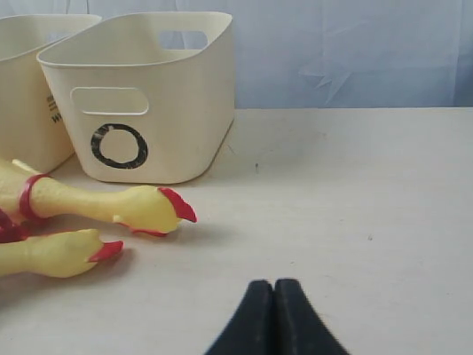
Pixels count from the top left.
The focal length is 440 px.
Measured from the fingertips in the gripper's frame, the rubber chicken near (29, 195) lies 23 cm left, 7 cm down and 29 cm forward.
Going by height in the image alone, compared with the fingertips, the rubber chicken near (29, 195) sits higher.
